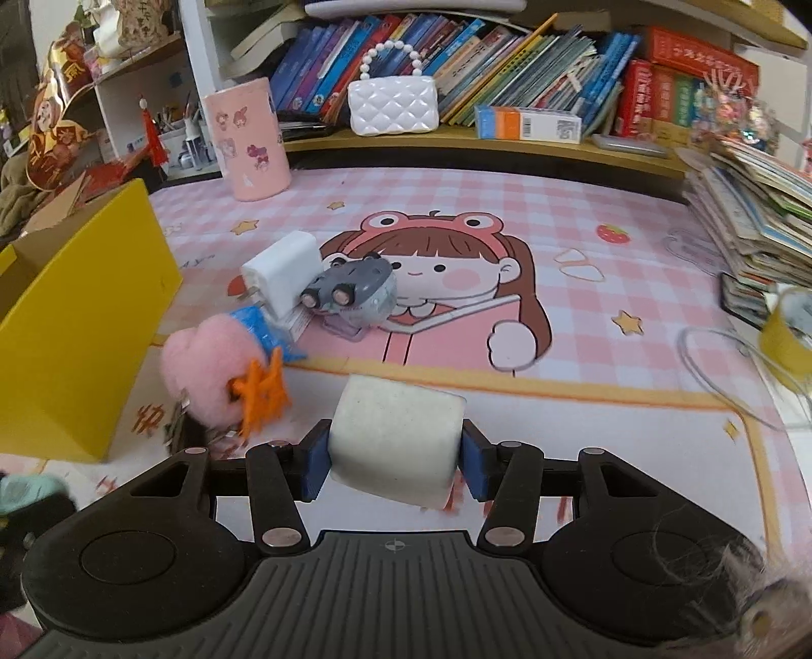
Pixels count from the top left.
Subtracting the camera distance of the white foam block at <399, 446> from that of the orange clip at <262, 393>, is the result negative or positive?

positive

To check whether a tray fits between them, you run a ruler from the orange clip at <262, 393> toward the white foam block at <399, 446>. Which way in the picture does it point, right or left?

right

